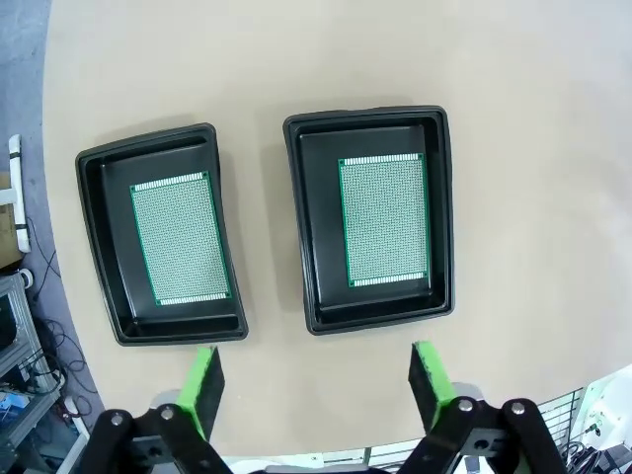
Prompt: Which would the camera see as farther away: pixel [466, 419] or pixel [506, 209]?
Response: pixel [506, 209]

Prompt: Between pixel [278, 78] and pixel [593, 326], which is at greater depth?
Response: pixel [593, 326]

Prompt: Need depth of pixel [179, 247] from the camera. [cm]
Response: about 31.6 cm

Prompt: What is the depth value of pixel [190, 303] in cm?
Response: about 32.9 cm

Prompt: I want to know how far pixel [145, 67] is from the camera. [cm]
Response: about 27.8 cm

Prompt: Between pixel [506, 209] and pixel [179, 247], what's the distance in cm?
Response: about 32.5 cm

